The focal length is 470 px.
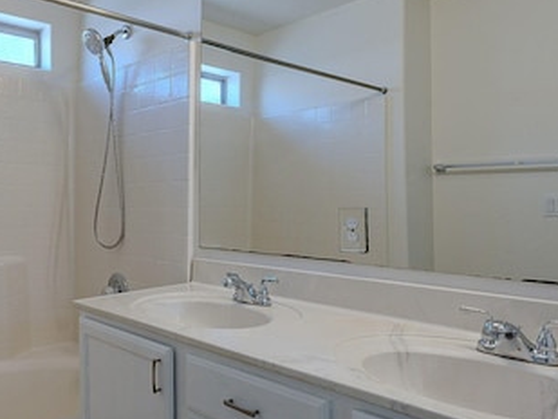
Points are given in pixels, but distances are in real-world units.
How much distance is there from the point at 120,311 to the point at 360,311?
0.71 m

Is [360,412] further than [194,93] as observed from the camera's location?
No

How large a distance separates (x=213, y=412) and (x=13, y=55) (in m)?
2.24

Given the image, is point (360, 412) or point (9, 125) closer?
point (360, 412)

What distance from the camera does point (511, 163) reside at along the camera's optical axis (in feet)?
4.32

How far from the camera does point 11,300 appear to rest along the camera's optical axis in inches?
85.0

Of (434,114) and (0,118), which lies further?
(0,118)

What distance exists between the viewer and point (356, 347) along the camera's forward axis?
1.14m

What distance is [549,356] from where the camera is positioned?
3.64 feet

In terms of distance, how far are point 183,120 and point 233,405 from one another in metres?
1.29

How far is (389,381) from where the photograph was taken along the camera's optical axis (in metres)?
1.13

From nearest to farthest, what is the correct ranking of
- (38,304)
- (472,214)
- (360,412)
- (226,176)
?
(360,412), (472,214), (226,176), (38,304)

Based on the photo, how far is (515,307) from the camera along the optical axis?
4.18 feet

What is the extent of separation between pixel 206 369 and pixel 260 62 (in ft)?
3.84

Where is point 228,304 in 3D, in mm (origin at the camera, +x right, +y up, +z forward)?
(-183, -324, 1596)

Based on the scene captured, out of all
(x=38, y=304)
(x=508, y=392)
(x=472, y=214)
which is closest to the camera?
(x=508, y=392)

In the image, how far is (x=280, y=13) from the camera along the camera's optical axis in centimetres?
176

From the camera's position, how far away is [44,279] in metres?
2.34

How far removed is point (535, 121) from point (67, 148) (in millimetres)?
2123

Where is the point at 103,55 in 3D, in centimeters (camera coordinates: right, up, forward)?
(-90, 79, 227)

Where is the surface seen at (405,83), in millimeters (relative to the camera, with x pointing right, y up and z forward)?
(333, 355, 1474)

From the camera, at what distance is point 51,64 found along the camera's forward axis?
240 cm

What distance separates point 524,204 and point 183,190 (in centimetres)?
119
